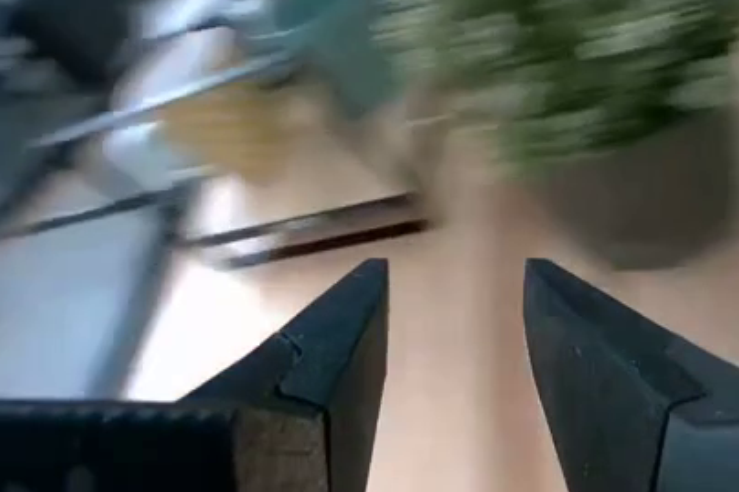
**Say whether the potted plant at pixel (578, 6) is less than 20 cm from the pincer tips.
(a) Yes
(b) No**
(a)

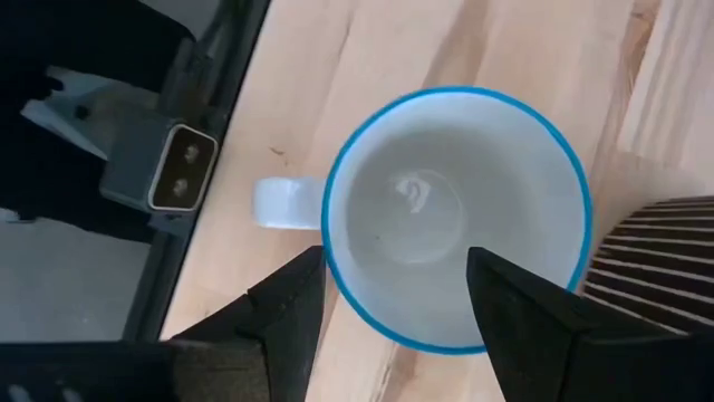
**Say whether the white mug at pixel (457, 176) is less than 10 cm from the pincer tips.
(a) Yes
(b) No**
(a)

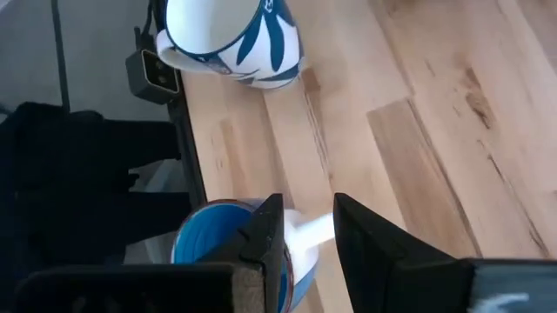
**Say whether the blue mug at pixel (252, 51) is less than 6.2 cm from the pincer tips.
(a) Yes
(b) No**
(b)

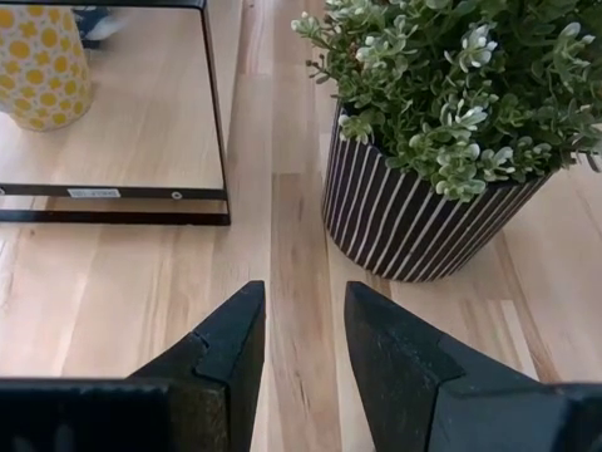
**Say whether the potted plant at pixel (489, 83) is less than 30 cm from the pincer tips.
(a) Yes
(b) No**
(a)

